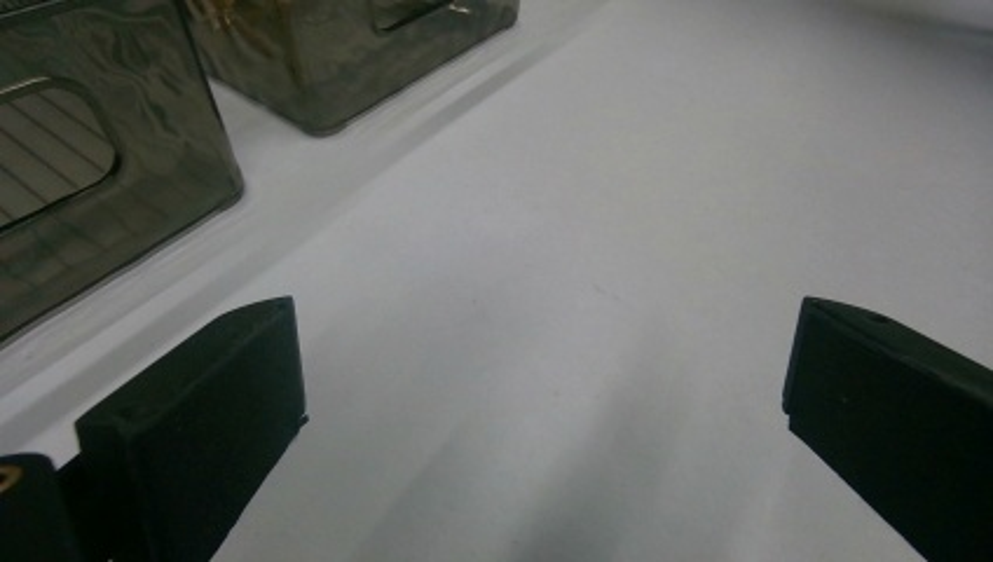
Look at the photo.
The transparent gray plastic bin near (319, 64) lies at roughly 190 mm from the camera.
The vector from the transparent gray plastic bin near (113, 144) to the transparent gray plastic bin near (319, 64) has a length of 78 mm.
